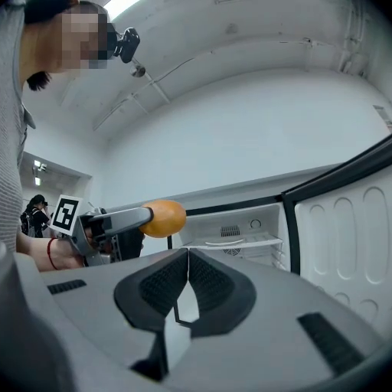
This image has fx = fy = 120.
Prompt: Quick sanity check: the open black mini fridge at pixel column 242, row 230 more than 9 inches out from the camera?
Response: yes

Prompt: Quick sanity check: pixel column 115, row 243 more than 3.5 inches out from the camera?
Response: yes

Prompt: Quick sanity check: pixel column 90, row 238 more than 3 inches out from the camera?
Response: yes

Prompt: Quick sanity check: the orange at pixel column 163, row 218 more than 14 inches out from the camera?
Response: no

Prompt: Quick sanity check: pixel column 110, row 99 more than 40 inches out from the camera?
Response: yes

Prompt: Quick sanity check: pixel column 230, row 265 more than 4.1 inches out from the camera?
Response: no

